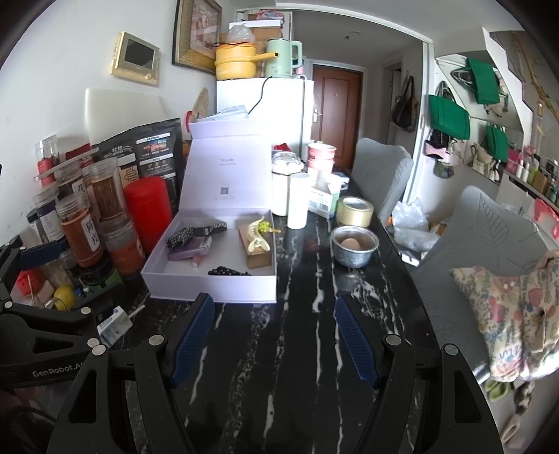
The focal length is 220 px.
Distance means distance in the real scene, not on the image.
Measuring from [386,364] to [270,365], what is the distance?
22.0 centimetres

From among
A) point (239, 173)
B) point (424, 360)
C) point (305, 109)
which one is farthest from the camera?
point (305, 109)

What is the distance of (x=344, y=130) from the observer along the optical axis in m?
3.40

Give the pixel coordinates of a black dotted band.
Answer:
(229, 271)

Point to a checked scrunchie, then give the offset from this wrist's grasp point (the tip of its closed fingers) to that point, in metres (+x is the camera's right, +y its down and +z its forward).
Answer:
(180,238), offset (-0.185, -0.038, 0.262)

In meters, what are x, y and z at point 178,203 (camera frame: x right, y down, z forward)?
(-0.246, -0.089, 0.509)

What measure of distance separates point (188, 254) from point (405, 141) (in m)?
2.29

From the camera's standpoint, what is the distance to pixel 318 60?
2.63 m

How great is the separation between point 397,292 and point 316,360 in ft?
0.69

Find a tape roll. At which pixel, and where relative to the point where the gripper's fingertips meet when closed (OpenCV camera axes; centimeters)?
[355,211], offset (20.4, -10.6, 39.2)

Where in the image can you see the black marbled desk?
(300, 349)

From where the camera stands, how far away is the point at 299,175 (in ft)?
1.55

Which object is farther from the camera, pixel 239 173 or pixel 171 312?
pixel 239 173

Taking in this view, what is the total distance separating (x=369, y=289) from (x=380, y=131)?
309.0 cm

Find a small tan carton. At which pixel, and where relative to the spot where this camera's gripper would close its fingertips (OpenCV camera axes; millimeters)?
[258, 256], offset (-30, -4, 255)

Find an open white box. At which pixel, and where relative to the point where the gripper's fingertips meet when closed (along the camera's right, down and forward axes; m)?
[213, 258], offset (-0.124, 0.004, 0.288)

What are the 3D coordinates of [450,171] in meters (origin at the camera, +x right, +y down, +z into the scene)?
(1.678, -0.638, 1.478)

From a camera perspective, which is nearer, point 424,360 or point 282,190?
point 424,360

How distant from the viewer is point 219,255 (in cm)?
42.5

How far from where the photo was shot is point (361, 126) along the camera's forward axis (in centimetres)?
314.9

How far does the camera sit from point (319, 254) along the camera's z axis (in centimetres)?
44.5

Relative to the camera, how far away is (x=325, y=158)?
1.873 feet

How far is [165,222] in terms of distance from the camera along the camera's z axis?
0.41 metres
